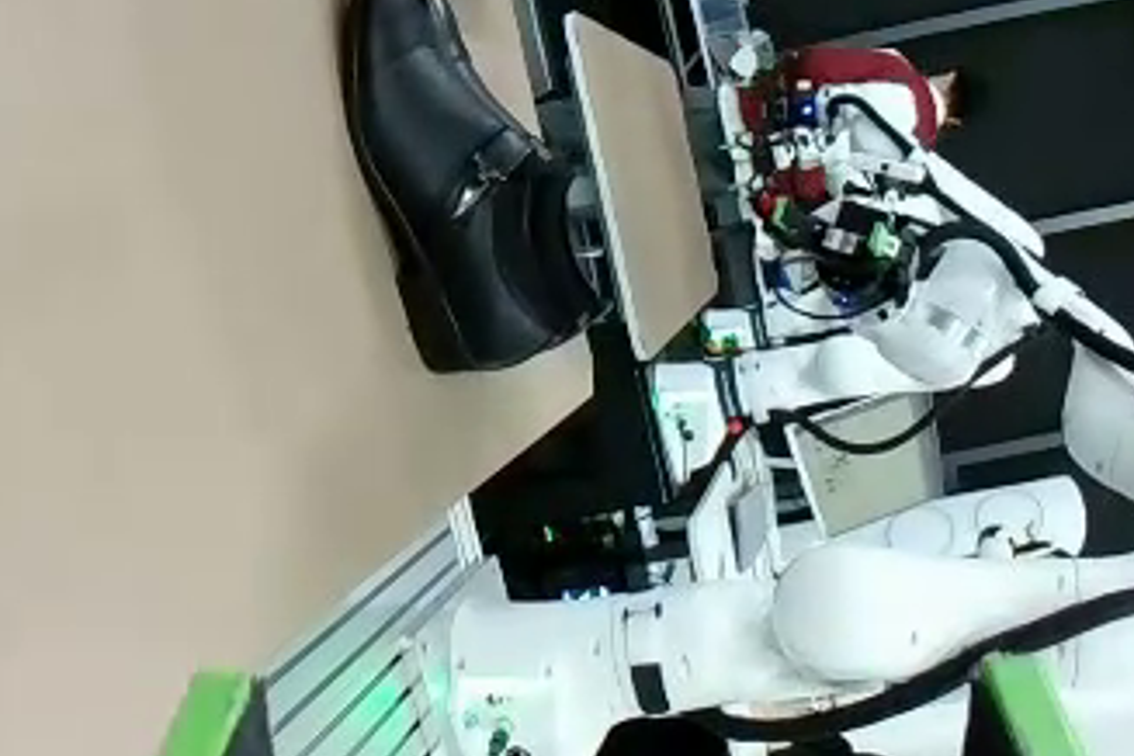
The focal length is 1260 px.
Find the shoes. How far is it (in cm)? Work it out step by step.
Position in the image: (452, 171)
Edges: (369, 186), (531, 134)
Size in pixels = √((531 − 369)² + (186 − 134)²) = 170 px
Real size ≈ 10.8 cm
Depth = focal length × real size / size in pixels = 1260 × 10.8 / 170 = 80.0 cm
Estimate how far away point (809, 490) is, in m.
3.334
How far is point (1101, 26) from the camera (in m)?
4.375
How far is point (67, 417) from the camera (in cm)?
42.6
